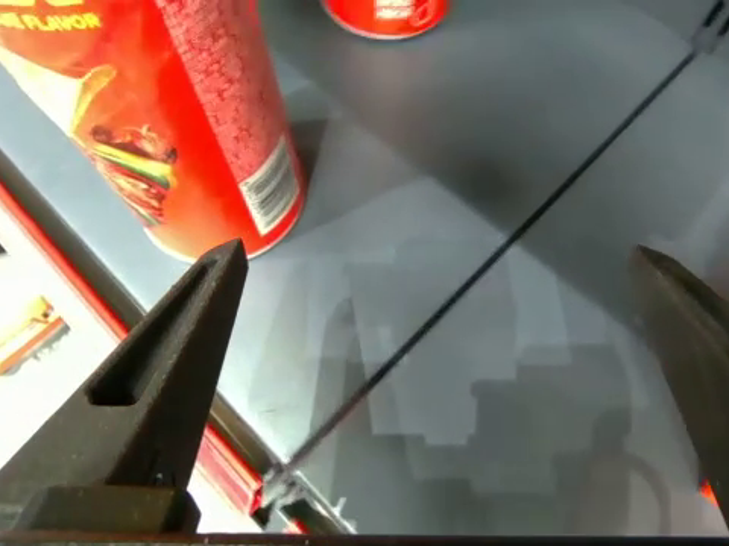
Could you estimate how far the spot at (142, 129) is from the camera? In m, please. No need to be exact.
I'd estimate 0.13 metres.

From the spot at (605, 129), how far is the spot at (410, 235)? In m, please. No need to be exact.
About 0.12 metres, straight-line.

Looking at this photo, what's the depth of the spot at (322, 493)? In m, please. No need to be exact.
0.18 metres or so.

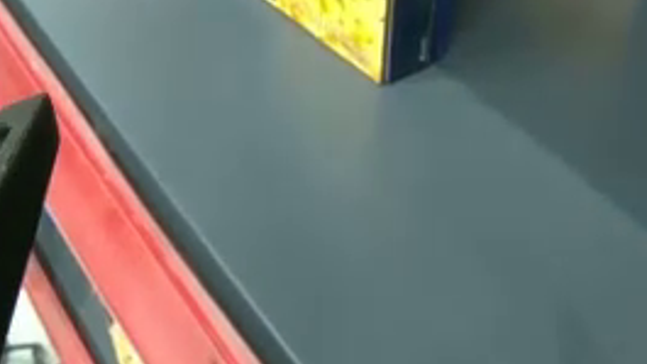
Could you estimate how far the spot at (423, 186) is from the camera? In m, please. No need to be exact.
I'd estimate 0.29 metres.

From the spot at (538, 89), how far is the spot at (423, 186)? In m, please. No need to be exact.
About 0.08 metres, straight-line.

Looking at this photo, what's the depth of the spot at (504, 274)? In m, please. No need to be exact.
0.27 metres or so.

